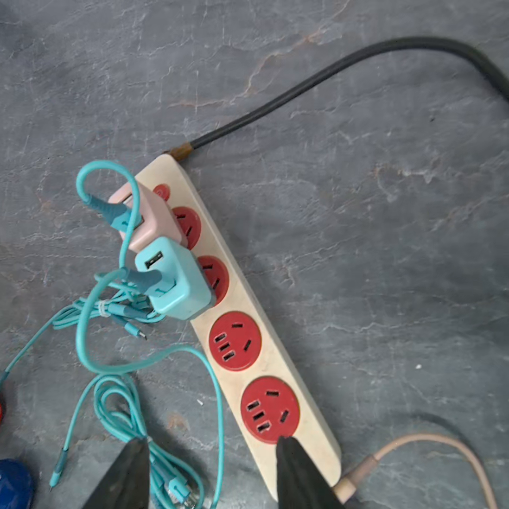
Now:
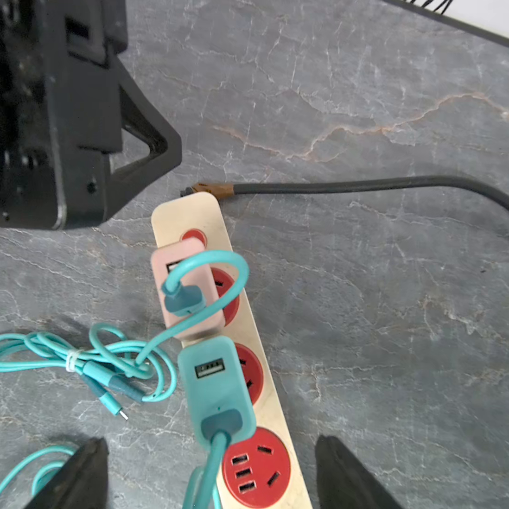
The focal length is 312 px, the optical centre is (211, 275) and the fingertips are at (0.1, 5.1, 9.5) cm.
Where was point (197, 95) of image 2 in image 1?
[154, 87]
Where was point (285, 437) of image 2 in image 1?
[253, 313]
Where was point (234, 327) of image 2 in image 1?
[200, 245]
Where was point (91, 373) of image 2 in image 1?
[113, 310]
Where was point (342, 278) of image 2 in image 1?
[295, 179]
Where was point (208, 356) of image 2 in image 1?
[151, 252]
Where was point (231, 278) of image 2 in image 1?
[192, 210]
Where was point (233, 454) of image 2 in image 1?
[214, 335]
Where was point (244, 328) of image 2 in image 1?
[207, 243]
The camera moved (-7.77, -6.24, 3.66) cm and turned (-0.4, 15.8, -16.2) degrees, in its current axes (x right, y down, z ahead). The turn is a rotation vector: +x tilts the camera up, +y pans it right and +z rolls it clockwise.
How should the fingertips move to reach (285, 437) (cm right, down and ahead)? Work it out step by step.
In image 1: (253, 313)
Lens distortion: small
With the camera's turn undone = (253, 313) rotated by (0.4, -15.8, 16.2) degrees = (155, 309)
Shift in x = 155 − 285 = -130 px
Pixels from centre = 155 − 211 = -56 px
Depth = (focal length × move right − pixels from centre × move ahead) ÷ shift = (312 × (-7.77) − (-56) × 3.66) ÷ (-130) = (-2424.24 − (-204.96)) ÷ (-130) = -2219.28 ÷ (-130) = 17.1 cm
Right of the camera ≈ 4.1 cm
Down from the camera ≈ 8.3 cm
Offset = (right, down, depth) − fingertips = (4.1, 8.3, 17.1) − (0.1, 5.1, 9.5) = (4.0, 3.2, 7.6) cm
Would closing now pinch that exact spot? no
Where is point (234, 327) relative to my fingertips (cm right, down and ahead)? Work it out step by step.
In image 1: (200, 245)
Lens distortion: small
With the camera's turn undone = (200, 245) rotated by (0.4, -15.8, 16.2) degrees = (122, 227)
Shift in x = 122 − 234 = -112 px
Pixels from centre = 122 − 211 = -89 px
Depth = (focal length × move right − pixels from centre × move ahead) ÷ shift = (312 × (-7.77) − (-89) × 3.66) ÷ (-112) = (-2424.24 − (-325.74)) ÷ (-112) = -2098.5 ÷ (-112) = 18.7 cm
Right of the camera ≈ 1.4 cm
Down from the camera ≈ 2.9 cm
Offset = (right, down, depth) − fingertips = (1.4, 2.9, 18.7) − (0.1, 5.1, 9.5) = (1.3, -2.2, 9.2) cm
Would closing now pinch that exact spot? no
